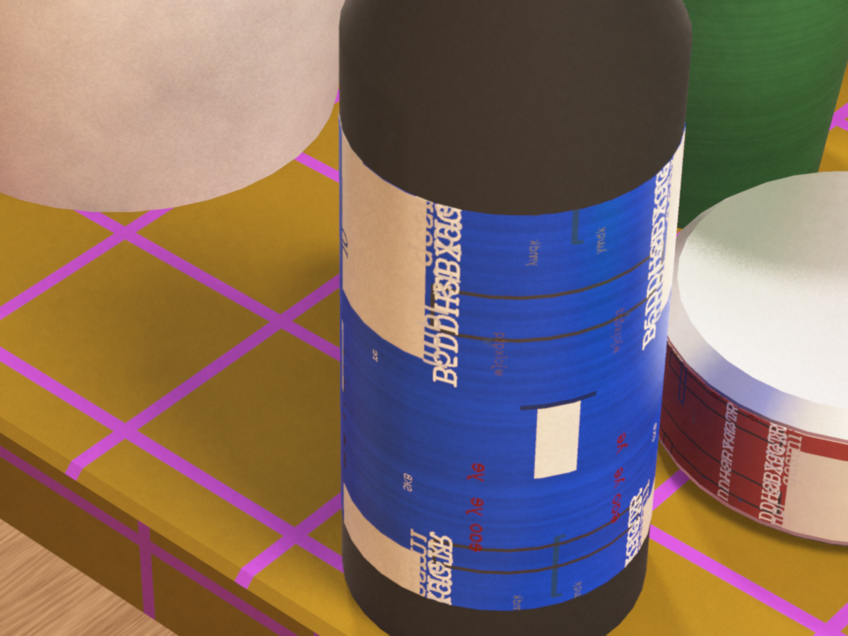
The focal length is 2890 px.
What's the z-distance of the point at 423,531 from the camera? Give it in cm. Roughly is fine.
52 cm, roughly.
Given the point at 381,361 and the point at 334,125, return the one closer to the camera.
Going with the point at 381,361.
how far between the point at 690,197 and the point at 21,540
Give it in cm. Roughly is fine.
It's about 94 cm.
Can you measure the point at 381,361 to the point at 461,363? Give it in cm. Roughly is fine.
2 cm
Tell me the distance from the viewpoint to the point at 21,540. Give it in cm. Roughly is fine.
153 cm from the camera.
